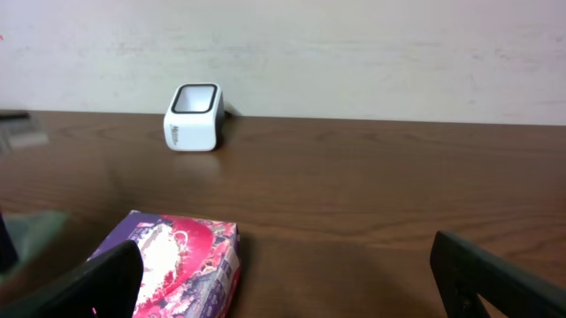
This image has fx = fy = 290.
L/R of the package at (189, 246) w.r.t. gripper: left
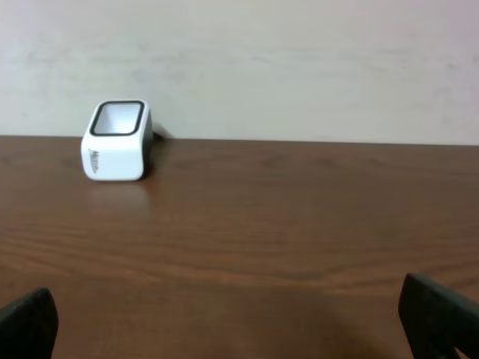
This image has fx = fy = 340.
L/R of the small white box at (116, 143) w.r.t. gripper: left
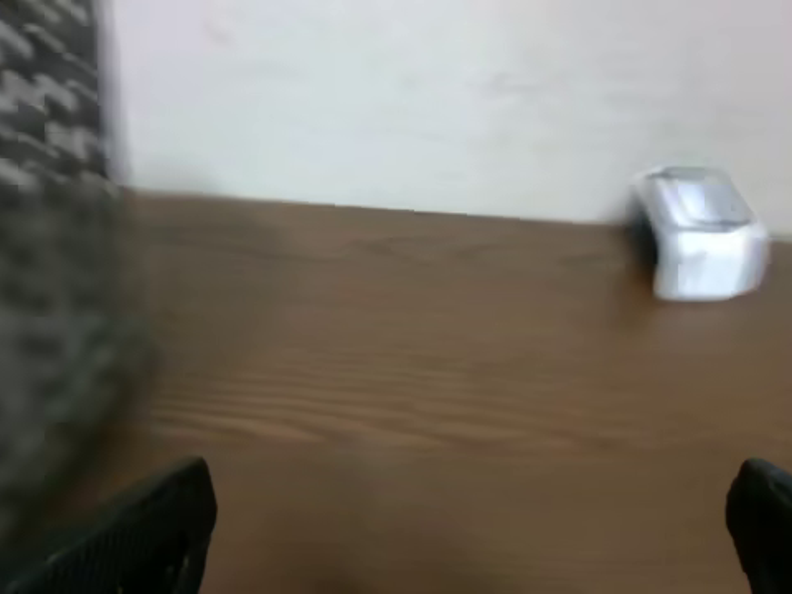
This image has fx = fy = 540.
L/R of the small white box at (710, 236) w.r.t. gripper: right
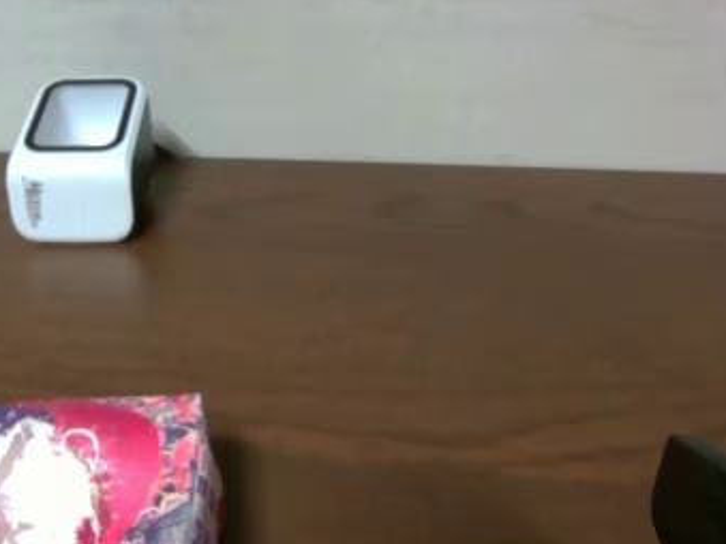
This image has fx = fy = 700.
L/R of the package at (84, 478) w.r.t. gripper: left
